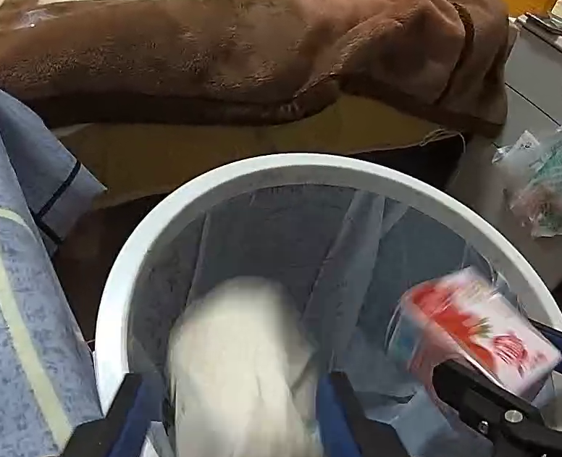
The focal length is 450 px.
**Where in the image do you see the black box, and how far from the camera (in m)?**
Not found

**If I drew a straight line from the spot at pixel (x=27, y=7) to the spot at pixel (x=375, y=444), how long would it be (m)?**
0.694

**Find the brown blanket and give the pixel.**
(x=165, y=10)

